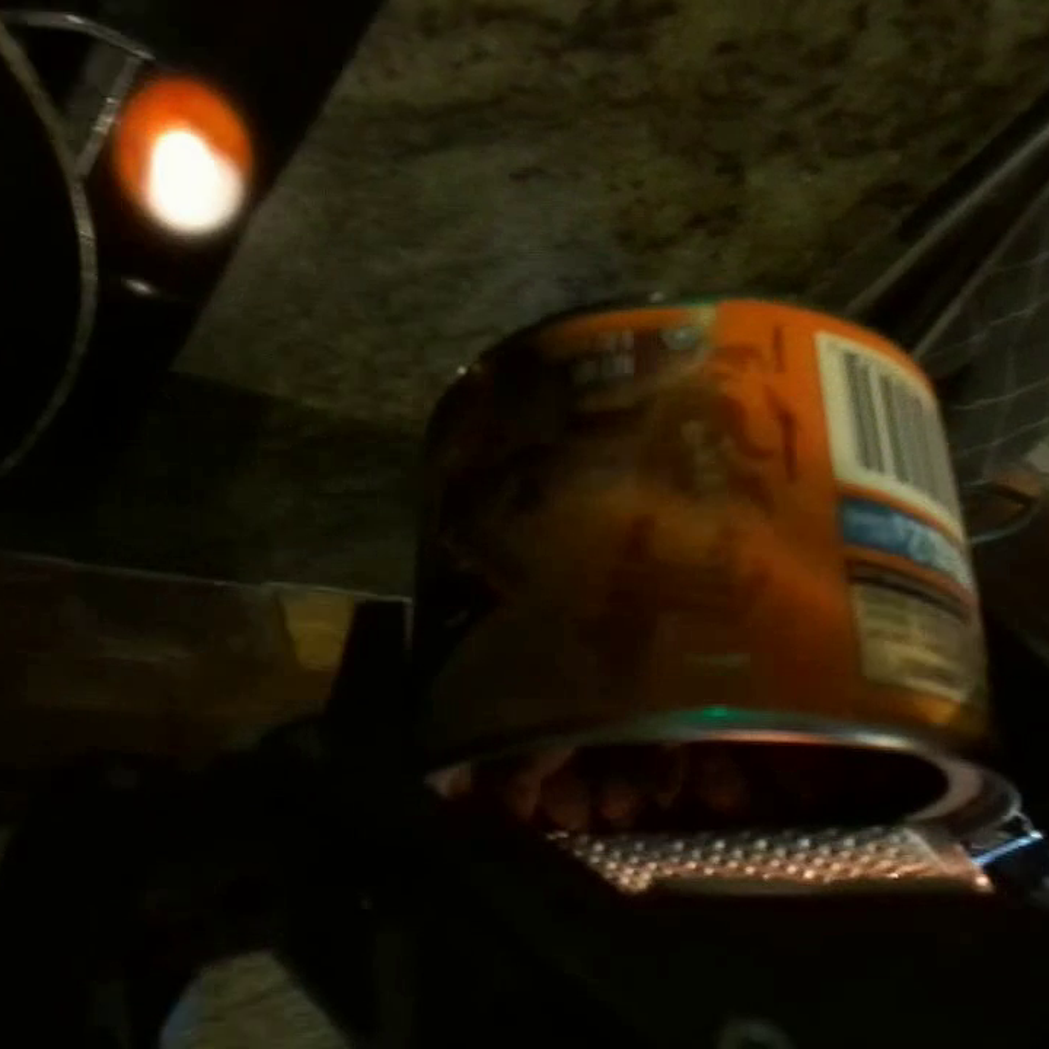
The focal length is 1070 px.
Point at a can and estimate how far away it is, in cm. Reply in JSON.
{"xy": [700, 580], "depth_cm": 12.1}
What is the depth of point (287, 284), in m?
0.40
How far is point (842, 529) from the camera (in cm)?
12.6
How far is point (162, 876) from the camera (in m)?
0.10
